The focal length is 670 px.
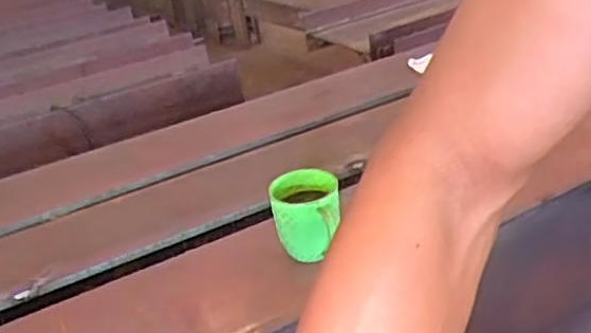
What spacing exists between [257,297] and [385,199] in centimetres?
45.8

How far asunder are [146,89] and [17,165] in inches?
19.42

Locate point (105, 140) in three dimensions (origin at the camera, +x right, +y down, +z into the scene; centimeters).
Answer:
(-66.4, -9.2, 235.8)

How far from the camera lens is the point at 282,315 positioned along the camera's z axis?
2.193ft

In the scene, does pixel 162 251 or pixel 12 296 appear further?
pixel 162 251

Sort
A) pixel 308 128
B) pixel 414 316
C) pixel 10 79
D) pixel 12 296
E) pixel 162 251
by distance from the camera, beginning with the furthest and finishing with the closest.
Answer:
pixel 10 79, pixel 308 128, pixel 162 251, pixel 12 296, pixel 414 316

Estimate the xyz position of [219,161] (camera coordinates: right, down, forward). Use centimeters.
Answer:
(-11.4, -0.8, 100.5)

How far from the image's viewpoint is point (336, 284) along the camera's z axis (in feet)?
0.848

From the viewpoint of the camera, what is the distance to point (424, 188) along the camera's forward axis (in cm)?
25.4

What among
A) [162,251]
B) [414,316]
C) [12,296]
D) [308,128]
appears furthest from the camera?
[308,128]

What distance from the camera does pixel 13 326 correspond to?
0.673 m

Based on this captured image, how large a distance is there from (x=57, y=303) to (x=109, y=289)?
5.4 cm

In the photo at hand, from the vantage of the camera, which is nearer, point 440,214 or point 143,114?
point 440,214

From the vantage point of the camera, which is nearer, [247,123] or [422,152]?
[422,152]

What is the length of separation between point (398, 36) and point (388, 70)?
1697 mm

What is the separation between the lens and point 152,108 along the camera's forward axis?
2.387 m

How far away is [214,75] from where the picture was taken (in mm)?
2600

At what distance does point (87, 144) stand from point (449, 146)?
6.952 feet

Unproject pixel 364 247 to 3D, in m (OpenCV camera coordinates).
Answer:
(0.027, 0.031, 0.257)

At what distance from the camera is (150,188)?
934 mm

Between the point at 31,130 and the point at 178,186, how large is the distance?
123.1 centimetres

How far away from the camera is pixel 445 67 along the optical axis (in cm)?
25.6

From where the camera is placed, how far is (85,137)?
2.206m
